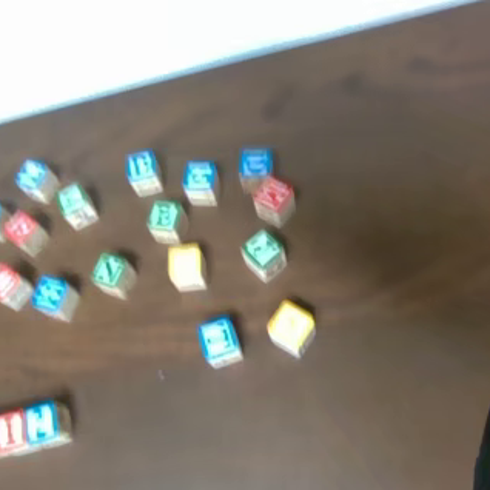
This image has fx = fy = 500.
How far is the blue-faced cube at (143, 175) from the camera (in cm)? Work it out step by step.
Actual size ≈ 4.6 cm
Opposite edges: (138, 153), (149, 195)
Apparent size = √((149 − 138)² + (195 − 153)²) = 43 px
Depth = focal length × actual size / apparent size = 500 × 4.6 / 43 = 53.5 cm
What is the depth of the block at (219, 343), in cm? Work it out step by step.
Actual size ≈ 4.1 cm
Opposite edges: (212, 321), (226, 365)
Apparent size = √((226 − 212)² + (365 − 321)²) = 46 px
Depth = focal length × actual size / apparent size = 500 × 4.1 / 46 = 44.6 cm
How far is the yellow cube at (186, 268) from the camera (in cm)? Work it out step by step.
Actual size ≈ 4.5 cm
Opposite edges: (184, 244), (188, 290)
Apparent size = √((188 − 184)² + (290 − 244)²) = 46 px
Depth = focal length × actual size / apparent size = 500 × 4.5 / 46 = 48.9 cm
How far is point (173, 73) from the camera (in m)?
0.618
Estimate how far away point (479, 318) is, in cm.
43.0
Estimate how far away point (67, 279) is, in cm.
53.5
